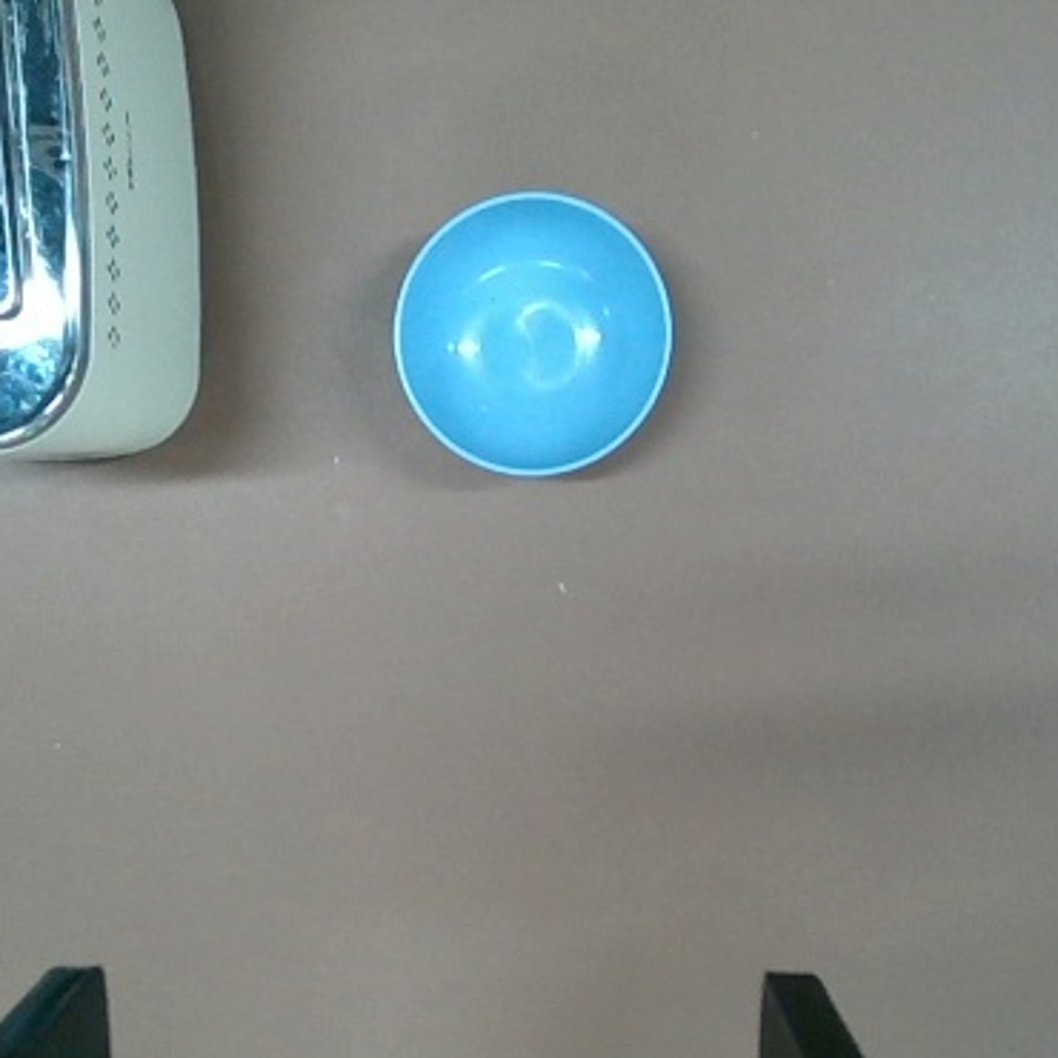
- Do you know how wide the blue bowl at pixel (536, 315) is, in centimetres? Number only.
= 13.6
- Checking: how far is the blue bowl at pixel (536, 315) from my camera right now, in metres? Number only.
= 0.562
